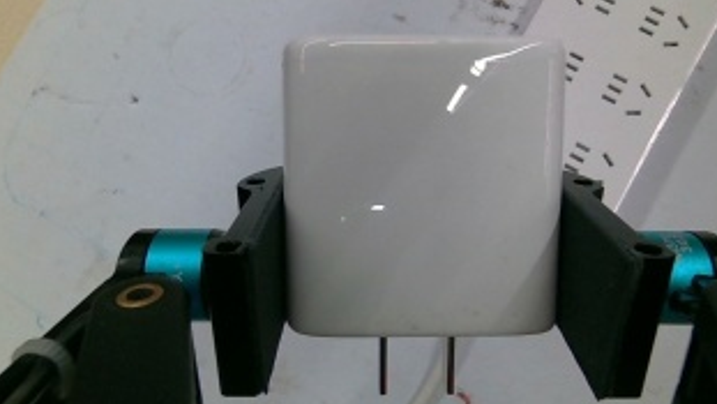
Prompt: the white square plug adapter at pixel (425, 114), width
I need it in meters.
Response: 0.050

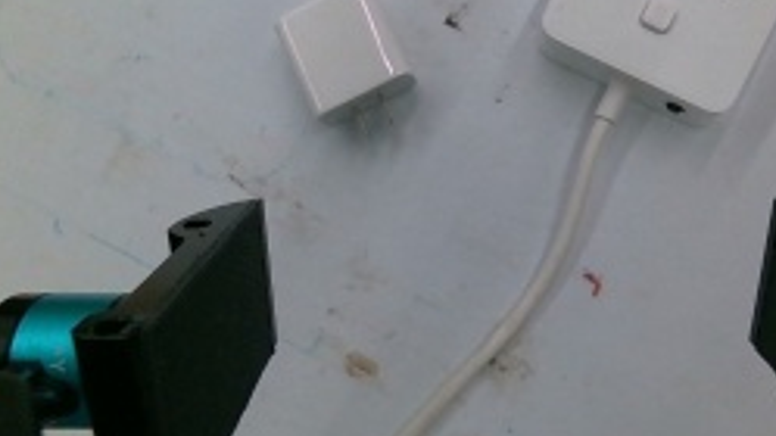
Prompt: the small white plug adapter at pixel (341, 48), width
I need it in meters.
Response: 0.042

